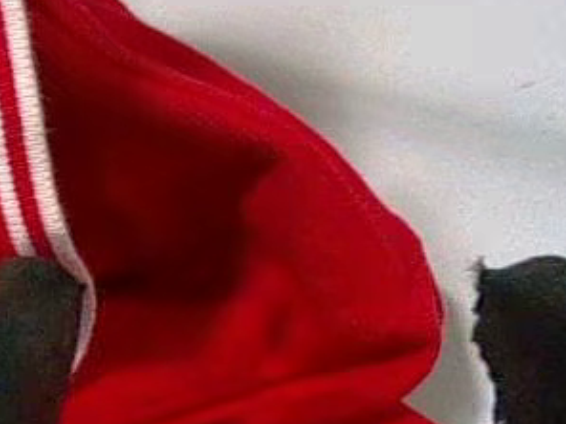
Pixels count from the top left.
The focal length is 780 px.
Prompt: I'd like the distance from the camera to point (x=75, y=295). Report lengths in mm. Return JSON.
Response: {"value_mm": 93}

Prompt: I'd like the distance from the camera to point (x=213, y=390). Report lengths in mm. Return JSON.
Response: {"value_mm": 155}

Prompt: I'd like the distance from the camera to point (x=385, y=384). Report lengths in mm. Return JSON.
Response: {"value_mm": 160}

